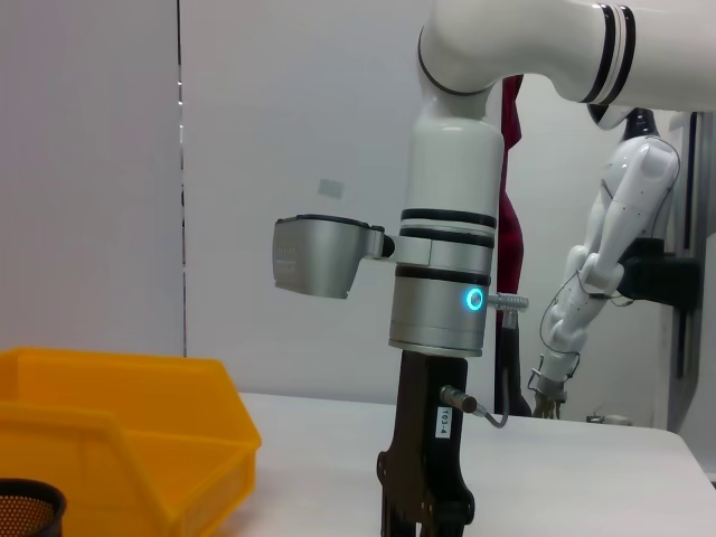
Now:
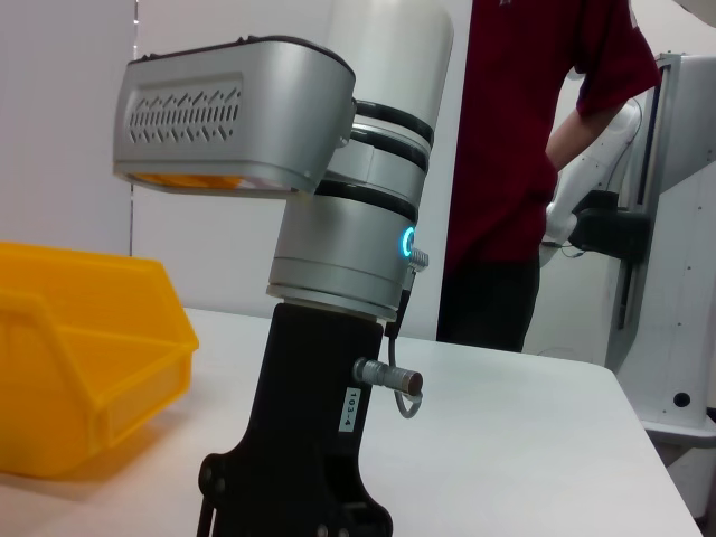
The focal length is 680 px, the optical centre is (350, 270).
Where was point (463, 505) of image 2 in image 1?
out of view
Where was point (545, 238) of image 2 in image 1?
[593, 290]
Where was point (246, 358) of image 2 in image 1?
[305, 445]
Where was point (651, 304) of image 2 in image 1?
[710, 351]
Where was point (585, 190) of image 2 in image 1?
[629, 239]
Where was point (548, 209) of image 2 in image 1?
[593, 260]
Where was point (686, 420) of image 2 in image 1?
out of view
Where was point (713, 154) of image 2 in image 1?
out of view
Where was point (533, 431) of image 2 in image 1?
[608, 511]
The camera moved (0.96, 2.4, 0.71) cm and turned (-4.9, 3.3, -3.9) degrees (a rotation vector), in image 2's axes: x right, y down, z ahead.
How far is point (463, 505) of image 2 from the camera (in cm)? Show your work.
Same point in image 1: out of view, so can't triangulate
Estimated depth ≈ 43.5 cm
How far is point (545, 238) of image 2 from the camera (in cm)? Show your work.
Same point in image 1: (593, 290)
Lens distortion: small
With the camera's turn undone = (593, 290) rotated by (4.9, -3.3, 3.9) degrees = (550, 247)
Parallax in y = 247 − 238 = 9 px, too small to triangulate
Estimated depth ≈ 190.5 cm
